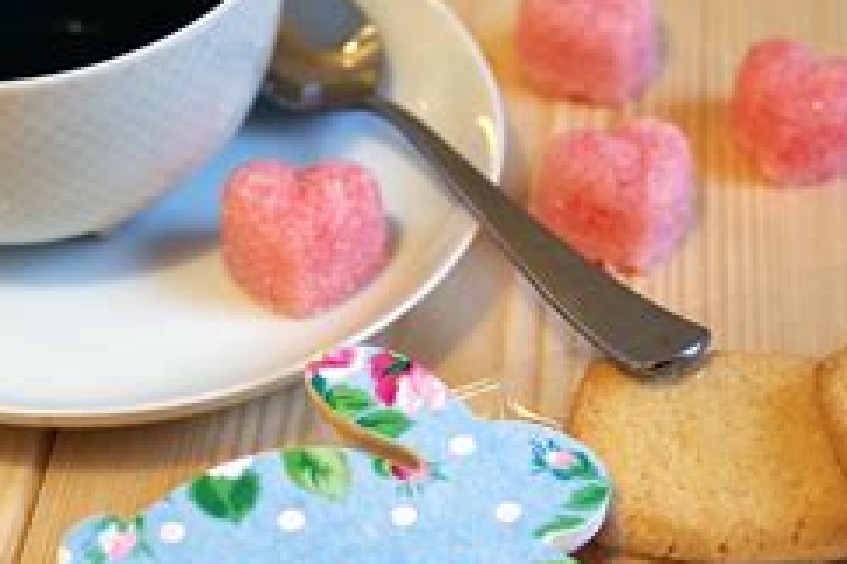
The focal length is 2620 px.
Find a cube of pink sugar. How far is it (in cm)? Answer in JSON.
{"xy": [617, 194], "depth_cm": 46.4}
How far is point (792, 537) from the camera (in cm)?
40.6
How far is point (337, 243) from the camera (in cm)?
45.0
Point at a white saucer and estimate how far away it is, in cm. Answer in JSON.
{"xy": [99, 285], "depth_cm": 46.1}
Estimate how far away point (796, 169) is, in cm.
48.9
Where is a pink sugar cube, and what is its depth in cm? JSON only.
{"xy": [302, 232], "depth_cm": 44.5}
